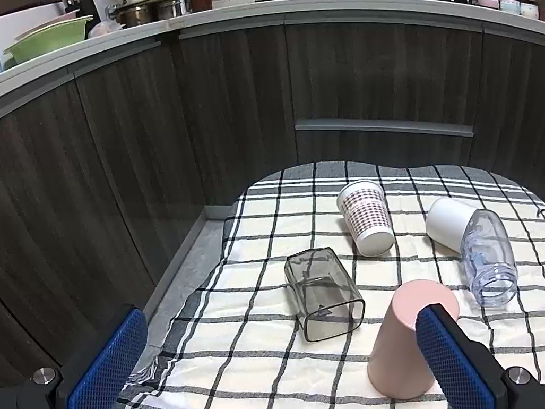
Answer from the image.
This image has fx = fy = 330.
Because of the dotted paper cup near <363, 205>, which side of the frame is the safe lane, right or left?
=> left
Which is nearer to bumping into the top border of the picture: the pink cup near <398, 370> or the dotted paper cup near <363, 205>?
=> the dotted paper cup
If a horizontal line sweeps up the photo from its bottom edge, which would it touch first, the dotted paper cup near <363, 205> or the pink cup near <398, 370>?
=> the pink cup
